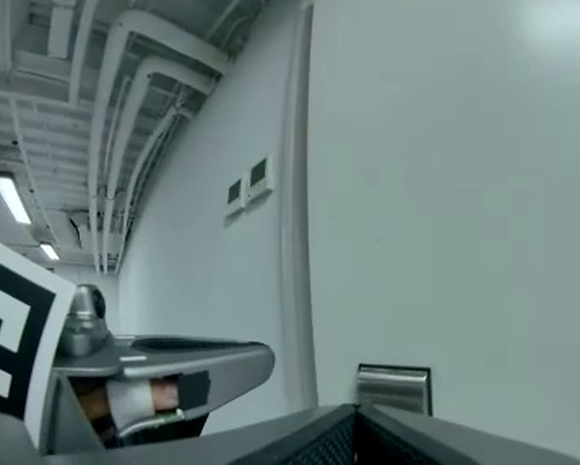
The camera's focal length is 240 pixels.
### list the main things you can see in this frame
White pipes on the ceiling, strip lights, two wall-mounted panels, a black and white printed marker, grey gripper parts and a metal handle or latch.

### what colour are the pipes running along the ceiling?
The ceiling pipes are white.

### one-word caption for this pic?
Indoors

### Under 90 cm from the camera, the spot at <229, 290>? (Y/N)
Y

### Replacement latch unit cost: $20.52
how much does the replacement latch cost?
$20.52 per unit

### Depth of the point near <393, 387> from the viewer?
16.4 cm

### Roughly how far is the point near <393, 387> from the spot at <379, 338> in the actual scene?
4.6 cm

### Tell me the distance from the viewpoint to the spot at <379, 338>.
19.5 cm

